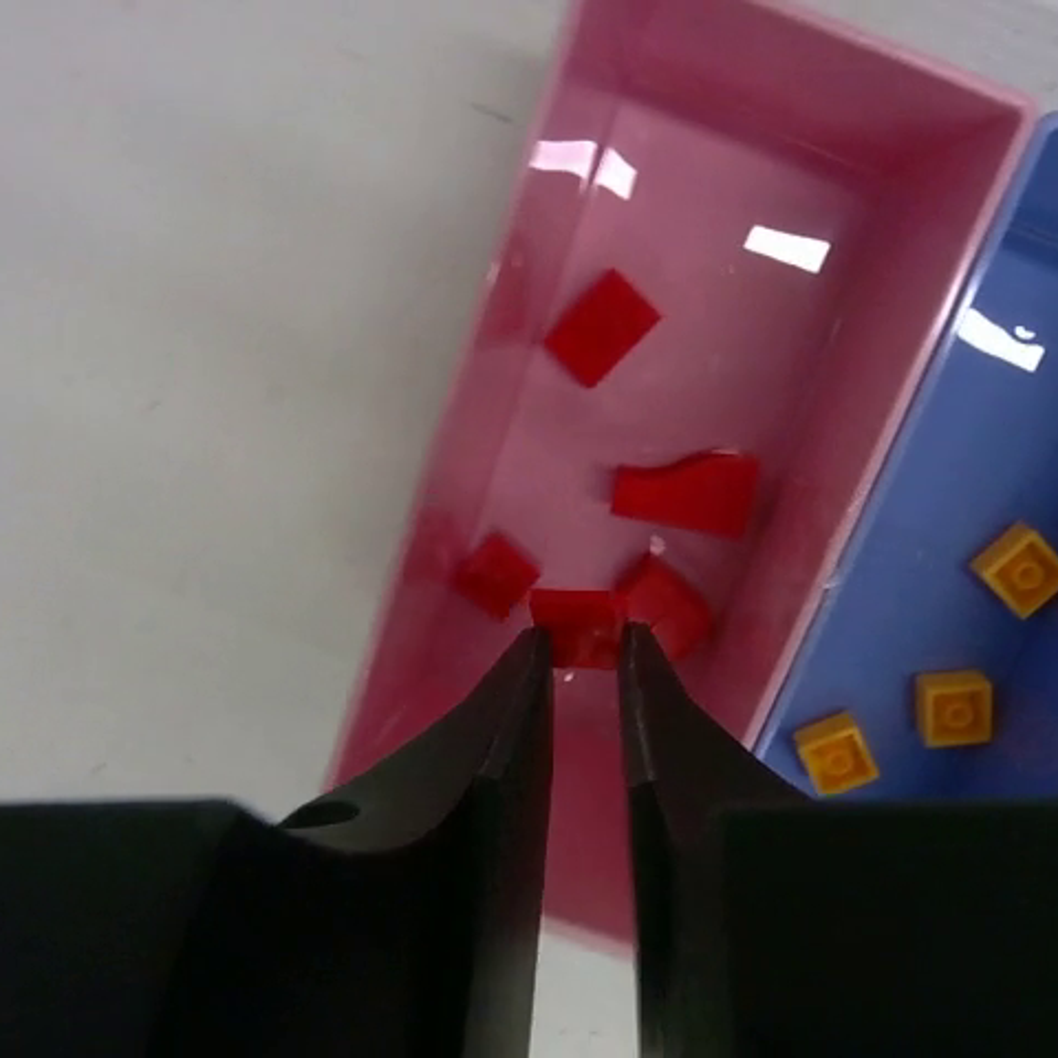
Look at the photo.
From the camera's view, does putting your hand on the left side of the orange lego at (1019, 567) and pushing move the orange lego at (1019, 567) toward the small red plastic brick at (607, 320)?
No.
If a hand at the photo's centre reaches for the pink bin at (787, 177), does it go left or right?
Right.
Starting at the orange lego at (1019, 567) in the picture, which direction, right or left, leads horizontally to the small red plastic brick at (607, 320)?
Left.
